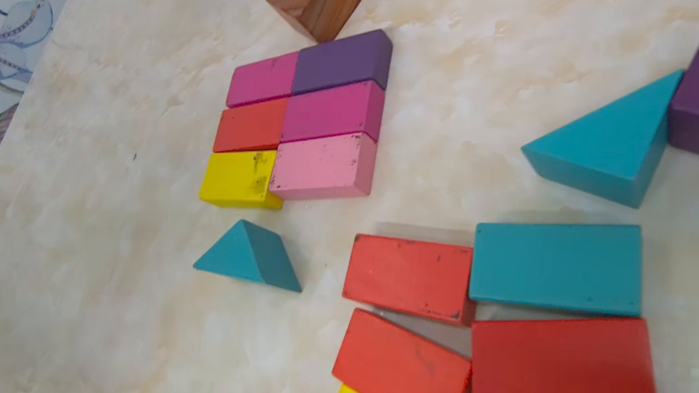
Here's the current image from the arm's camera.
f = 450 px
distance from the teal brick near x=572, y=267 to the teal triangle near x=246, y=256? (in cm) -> 15.3 cm
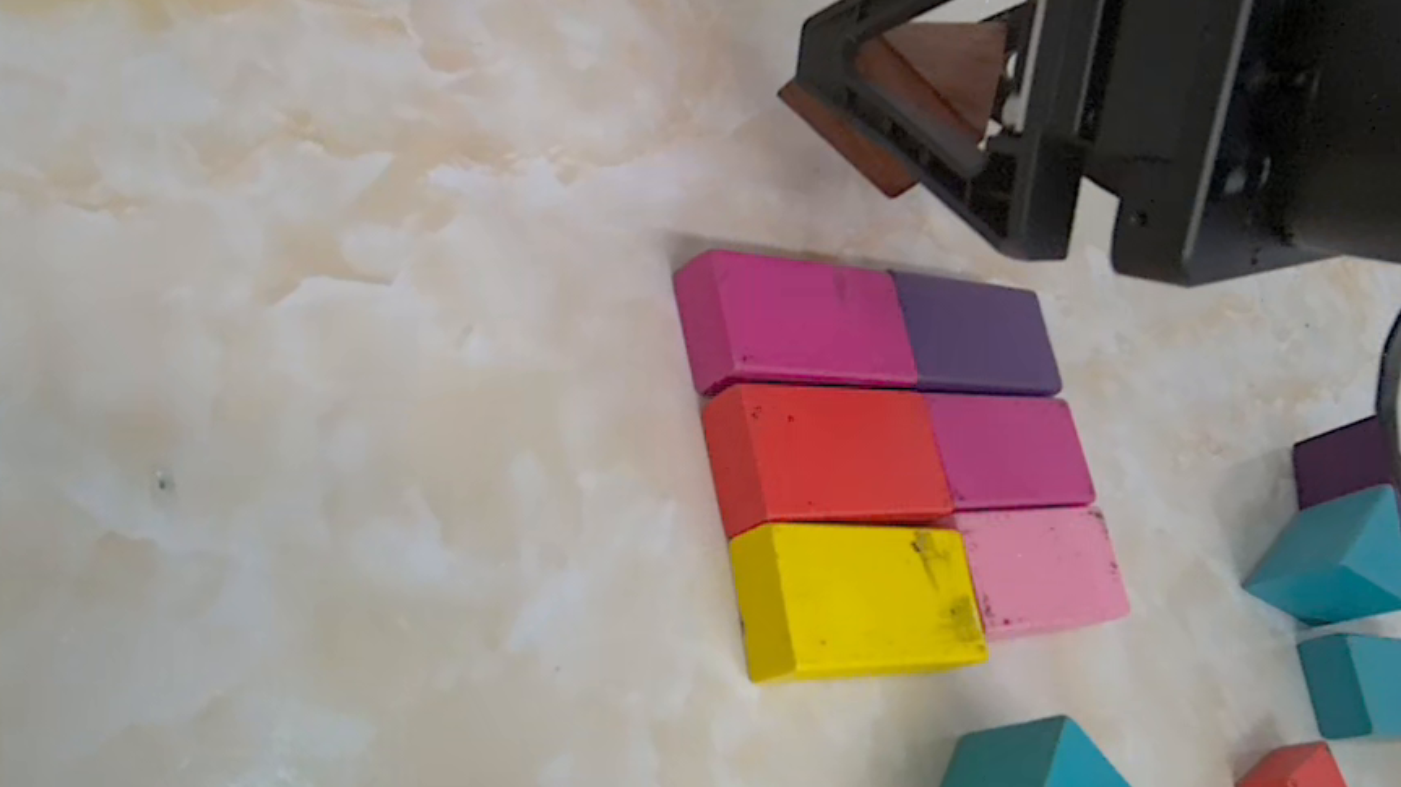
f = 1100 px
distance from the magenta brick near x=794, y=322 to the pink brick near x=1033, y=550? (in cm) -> 8.3 cm
